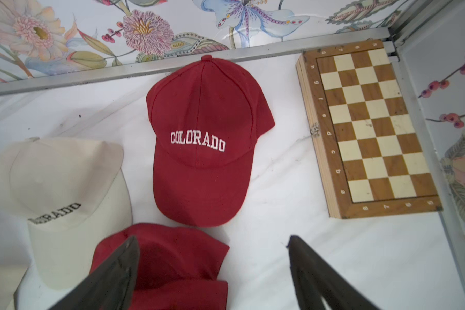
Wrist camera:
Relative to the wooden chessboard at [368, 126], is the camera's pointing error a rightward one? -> no
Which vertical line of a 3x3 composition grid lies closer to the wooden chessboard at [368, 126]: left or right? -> right
